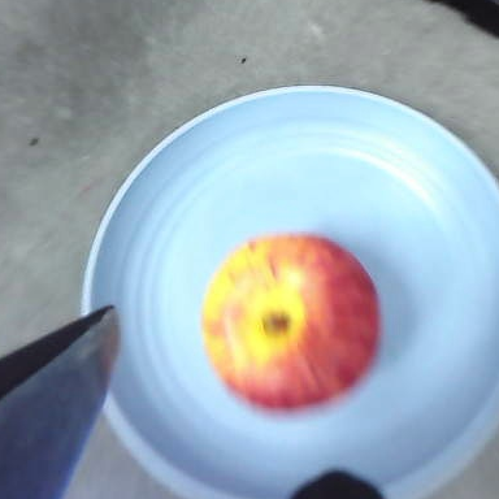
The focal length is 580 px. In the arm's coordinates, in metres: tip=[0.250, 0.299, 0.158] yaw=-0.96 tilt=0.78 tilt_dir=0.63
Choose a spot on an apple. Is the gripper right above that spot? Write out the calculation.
Apple: pixel (290, 320)
Spot straight below the gripper: (331, 374)
Gap right in the image: about -0.015 m
Gap up in the image: about 0.019 m
Image right, in the arm's axes = (cos(yaw), sin(yaw)) = (cos(-0.96), sin(-0.96)) = (0.574, -0.819)
Image up, in the arm's axes = (-sin(yaw), cos(yaw)) = (0.819, 0.574)
Move = gap right * image right + gap up * image up = -0.015 * (0.574, -0.819) + 0.019 * (0.819, 0.574) = (0.007, 0.023) m
New position = tip + move = (0.250, 0.299) + (0.007, 0.023) = (0.257, 0.322) m
Distance to move = sqrt(0.007^2 + 0.023^2) = 0.024 m
Lined up (within 0.02 m)? 0.024 >= 0.02, so no
